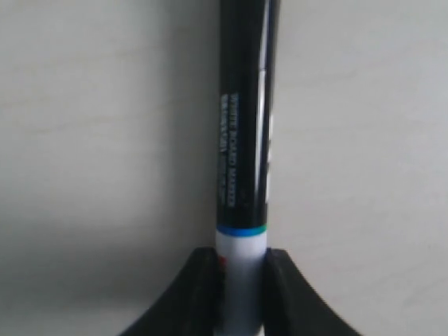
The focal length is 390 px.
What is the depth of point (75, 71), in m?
0.105
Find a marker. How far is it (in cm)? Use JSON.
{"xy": [249, 21], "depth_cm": 9.3}
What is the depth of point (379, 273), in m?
0.132
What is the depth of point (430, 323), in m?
0.139
